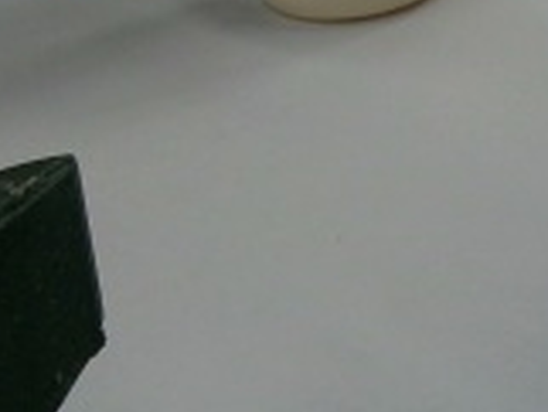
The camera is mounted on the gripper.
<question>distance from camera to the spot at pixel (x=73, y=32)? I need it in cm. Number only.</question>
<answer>39.6</answer>
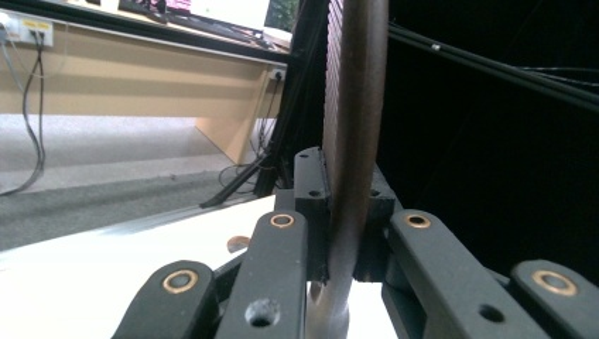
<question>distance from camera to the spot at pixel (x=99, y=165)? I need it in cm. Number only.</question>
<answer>154.8</answer>
